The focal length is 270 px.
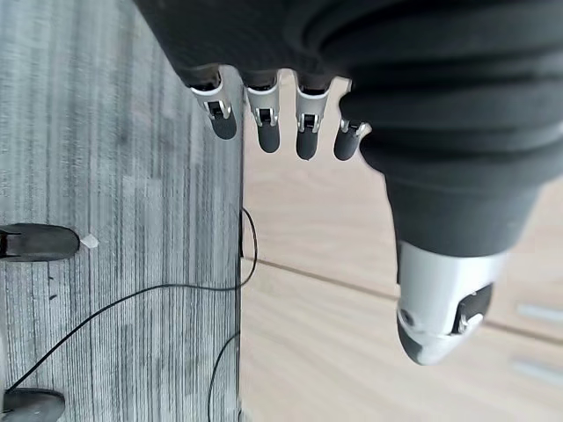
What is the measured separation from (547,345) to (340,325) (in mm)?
277

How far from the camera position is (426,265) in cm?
6.9

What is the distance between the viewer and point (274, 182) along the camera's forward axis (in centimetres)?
64.7

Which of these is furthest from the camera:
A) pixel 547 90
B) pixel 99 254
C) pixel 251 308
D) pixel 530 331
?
pixel 251 308

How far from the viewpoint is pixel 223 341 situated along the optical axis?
30.69 inches

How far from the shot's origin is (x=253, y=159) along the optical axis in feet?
2.35

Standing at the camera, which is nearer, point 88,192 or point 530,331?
point 530,331

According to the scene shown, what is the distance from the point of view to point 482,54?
4.4 cm

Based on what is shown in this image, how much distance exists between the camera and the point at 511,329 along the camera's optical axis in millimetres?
301

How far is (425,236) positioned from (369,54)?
42 mm

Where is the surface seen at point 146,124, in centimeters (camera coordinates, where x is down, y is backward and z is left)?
(-22.6, -60.7, 30.8)

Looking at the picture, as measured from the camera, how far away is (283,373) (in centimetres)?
63.9

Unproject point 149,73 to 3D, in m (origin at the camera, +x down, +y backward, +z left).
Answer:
(-0.336, -0.603, 0.298)

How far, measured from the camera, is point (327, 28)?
0.185 ft

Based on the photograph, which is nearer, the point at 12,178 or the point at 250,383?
the point at 12,178

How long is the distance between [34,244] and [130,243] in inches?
6.28

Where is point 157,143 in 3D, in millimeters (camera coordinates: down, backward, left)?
(-188, -624, 293)

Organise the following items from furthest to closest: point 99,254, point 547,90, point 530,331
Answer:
1. point 99,254
2. point 530,331
3. point 547,90

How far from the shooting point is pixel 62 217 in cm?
53.2

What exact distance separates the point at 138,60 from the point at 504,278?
0.75 metres

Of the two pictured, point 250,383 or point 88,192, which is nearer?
point 88,192

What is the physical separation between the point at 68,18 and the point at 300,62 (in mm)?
694

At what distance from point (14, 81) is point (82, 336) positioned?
0.49m
